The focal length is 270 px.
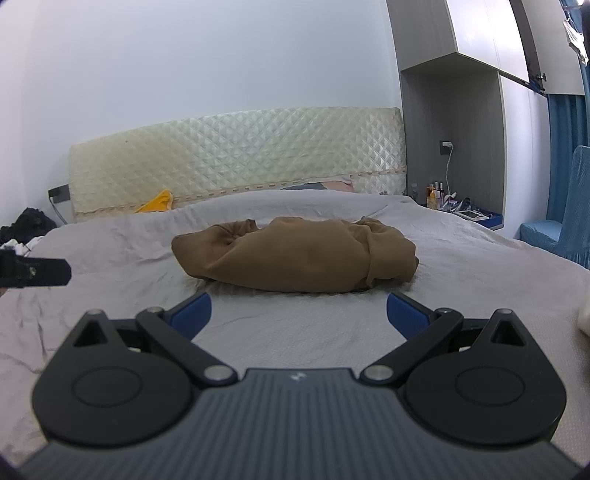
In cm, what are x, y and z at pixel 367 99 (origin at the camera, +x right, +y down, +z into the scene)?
(37.6, -75.9, 141.8)

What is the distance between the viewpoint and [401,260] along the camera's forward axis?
0.518 m

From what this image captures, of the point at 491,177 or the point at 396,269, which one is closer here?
the point at 396,269

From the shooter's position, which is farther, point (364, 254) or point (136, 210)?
point (136, 210)

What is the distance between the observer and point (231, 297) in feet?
1.875

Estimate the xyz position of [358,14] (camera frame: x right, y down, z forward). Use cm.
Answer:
(35.3, -135.0, 127.8)

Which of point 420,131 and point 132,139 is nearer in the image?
point 132,139

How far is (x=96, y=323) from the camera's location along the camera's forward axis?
2.61 inches

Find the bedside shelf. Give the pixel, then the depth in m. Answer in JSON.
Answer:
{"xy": [493, 221], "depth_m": 1.191}

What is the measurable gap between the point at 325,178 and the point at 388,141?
0.429 meters

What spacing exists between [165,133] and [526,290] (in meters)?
1.432

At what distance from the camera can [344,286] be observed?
1.801 ft

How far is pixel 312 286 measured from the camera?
1.821ft

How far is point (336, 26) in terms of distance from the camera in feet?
4.172

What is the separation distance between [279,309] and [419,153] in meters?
1.367

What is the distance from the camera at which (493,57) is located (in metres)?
0.978

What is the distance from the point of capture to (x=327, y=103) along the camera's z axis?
1361mm

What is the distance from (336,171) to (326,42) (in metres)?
0.779
